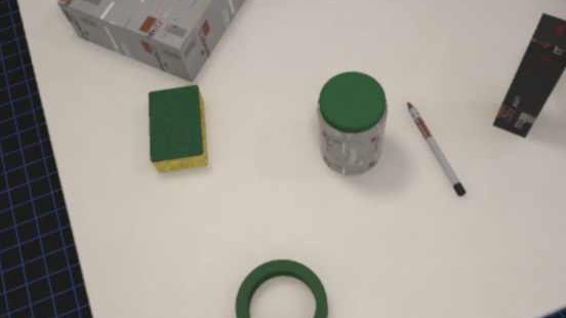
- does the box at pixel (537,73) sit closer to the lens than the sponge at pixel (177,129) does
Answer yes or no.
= yes
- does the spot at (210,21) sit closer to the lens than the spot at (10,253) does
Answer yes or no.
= yes
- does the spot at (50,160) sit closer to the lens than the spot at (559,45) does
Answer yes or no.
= no
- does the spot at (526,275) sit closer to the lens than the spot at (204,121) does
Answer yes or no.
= yes
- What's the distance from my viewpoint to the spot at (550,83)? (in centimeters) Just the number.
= 66.2
